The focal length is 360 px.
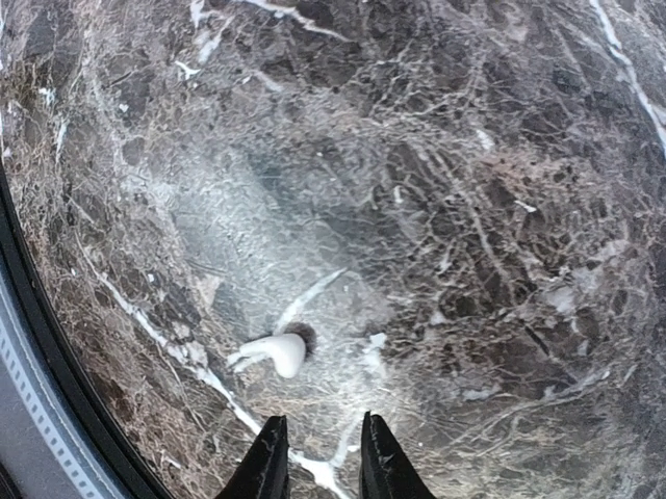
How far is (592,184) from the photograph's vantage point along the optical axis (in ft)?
0.36

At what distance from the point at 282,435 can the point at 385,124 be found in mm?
113

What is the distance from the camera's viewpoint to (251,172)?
0.485 ft

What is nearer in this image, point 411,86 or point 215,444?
point 411,86

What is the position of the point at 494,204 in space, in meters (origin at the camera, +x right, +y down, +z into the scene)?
(0.064, -0.017, 0.122)

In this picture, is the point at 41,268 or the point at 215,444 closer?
the point at 215,444

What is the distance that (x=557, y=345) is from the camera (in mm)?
118

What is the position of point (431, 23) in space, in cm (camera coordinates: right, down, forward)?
(4.5, -9.4, 12.2)

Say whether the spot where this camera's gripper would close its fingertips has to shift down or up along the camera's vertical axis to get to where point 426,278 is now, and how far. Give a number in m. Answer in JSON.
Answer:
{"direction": "up", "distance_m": 0.041}

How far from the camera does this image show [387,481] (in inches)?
2.40

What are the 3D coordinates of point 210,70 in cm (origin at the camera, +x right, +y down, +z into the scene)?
(-5.4, -8.6, 15.0)

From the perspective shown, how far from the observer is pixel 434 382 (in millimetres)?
133

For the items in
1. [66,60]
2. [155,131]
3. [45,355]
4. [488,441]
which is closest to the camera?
[488,441]

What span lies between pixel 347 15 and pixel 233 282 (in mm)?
128

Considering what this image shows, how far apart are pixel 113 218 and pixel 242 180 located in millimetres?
84

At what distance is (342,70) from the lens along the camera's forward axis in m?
0.13

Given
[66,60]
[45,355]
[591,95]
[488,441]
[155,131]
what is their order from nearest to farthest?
[591,95] → [488,441] → [155,131] → [66,60] → [45,355]

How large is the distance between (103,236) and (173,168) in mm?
63

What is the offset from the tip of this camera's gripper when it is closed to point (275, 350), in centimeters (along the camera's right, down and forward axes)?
(-2.1, -0.8, 5.7)

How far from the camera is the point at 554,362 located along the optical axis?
11.9 cm

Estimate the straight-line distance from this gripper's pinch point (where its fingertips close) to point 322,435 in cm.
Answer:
6.3

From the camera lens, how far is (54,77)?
0.19m

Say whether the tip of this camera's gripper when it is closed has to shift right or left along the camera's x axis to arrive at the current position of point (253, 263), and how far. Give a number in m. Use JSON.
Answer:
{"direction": "left", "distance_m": 0.030}

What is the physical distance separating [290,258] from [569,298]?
11.5 cm

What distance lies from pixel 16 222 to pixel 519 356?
334mm

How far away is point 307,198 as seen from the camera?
0.14 metres

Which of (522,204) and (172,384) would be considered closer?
(522,204)
